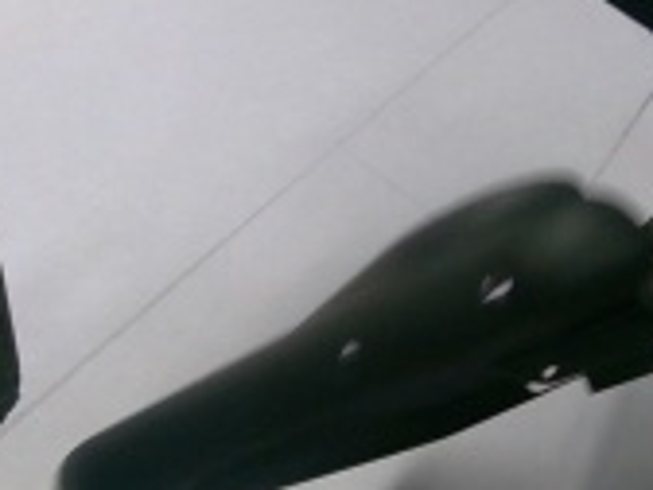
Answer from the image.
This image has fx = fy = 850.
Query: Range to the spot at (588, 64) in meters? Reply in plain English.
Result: Roughly 0.45 meters.
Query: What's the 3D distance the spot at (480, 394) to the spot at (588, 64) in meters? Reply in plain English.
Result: Estimated: 0.33 meters.
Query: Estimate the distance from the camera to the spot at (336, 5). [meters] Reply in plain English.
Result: 0.40 meters from the camera.
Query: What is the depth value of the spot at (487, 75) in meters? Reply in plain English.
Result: Its depth is about 0.41 meters.
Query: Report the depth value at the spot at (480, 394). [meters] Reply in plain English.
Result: I'd say 0.17 meters.
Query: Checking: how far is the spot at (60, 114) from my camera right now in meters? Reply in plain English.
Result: Looks like 0.30 meters.
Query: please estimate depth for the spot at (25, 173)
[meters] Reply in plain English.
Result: Estimated at 0.28 meters.
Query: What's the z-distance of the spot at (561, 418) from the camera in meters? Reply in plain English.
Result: Maybe 0.29 meters.
